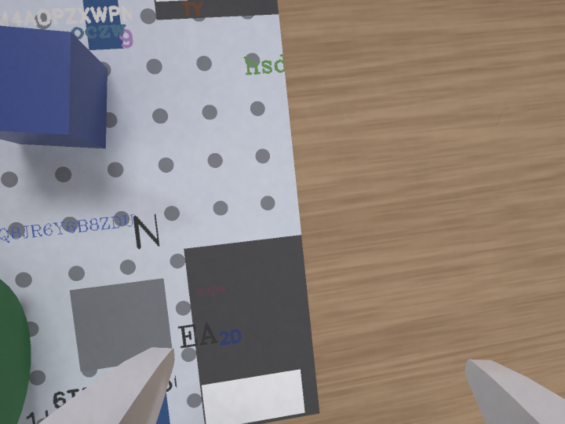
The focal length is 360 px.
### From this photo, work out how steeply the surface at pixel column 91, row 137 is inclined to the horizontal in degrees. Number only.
90

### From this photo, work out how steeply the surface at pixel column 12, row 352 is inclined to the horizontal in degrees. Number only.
90

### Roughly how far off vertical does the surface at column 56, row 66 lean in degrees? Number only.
90

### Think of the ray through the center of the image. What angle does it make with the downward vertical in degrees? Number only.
7

